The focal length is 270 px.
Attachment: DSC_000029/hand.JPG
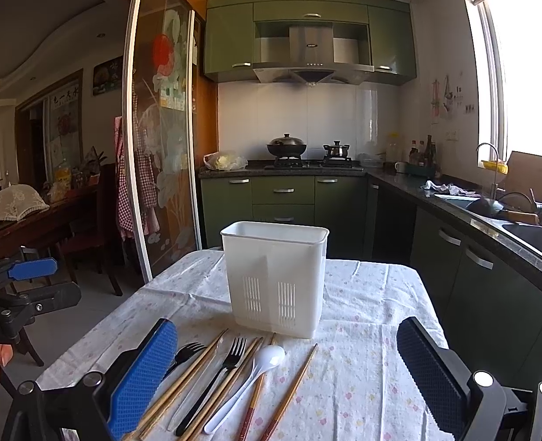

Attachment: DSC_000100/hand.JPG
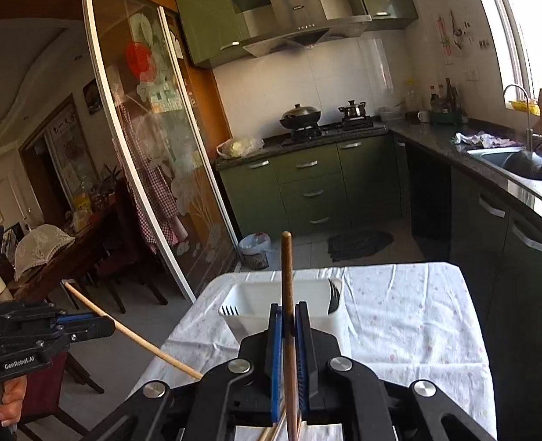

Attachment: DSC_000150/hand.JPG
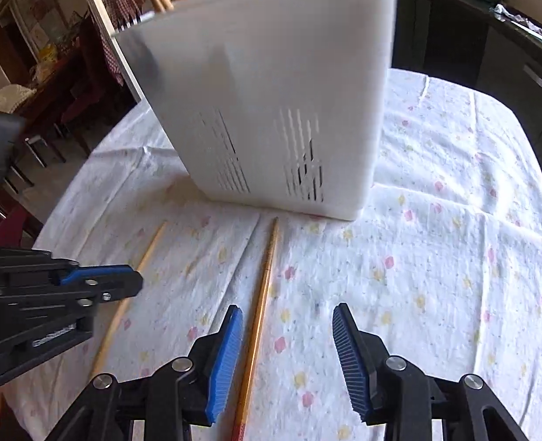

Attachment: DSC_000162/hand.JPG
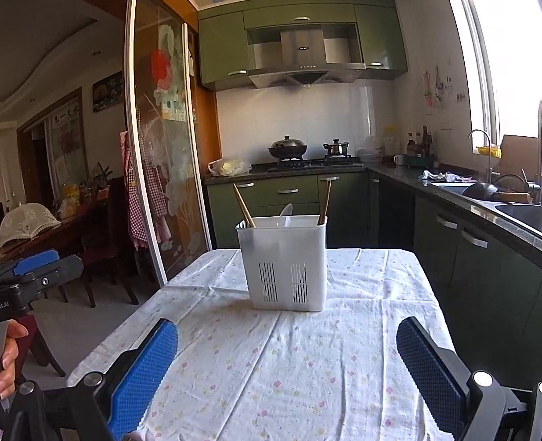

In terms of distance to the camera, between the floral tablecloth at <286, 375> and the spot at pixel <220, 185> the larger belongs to the spot at pixel <220, 185>.
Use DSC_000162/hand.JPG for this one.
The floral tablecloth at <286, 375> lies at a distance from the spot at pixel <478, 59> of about 1.9 meters.
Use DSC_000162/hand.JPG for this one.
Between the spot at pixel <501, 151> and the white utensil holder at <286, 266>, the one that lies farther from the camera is the spot at pixel <501, 151>.
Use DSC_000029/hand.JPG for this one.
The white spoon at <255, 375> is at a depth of 0.3 meters.
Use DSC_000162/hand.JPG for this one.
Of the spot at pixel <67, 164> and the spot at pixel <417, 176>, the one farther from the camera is the spot at pixel <67, 164>.
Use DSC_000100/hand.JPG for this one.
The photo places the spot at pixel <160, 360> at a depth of 0.5 meters.
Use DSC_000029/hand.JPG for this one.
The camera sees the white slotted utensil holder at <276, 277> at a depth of 0.4 meters.
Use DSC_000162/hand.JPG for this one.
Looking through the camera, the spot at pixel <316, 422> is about 0.2 meters away.
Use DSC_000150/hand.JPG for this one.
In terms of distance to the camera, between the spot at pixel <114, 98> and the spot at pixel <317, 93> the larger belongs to the spot at pixel <114, 98>.
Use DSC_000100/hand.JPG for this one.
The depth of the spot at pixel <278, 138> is 2.2 meters.
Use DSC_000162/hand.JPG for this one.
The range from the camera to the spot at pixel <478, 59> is 1.1 meters.
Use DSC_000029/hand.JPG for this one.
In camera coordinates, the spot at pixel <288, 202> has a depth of 2.0 meters.
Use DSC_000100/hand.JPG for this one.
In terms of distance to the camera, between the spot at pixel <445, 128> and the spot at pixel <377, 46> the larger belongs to the spot at pixel <377, 46>.
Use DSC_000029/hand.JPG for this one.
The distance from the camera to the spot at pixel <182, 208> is 1.8 meters.
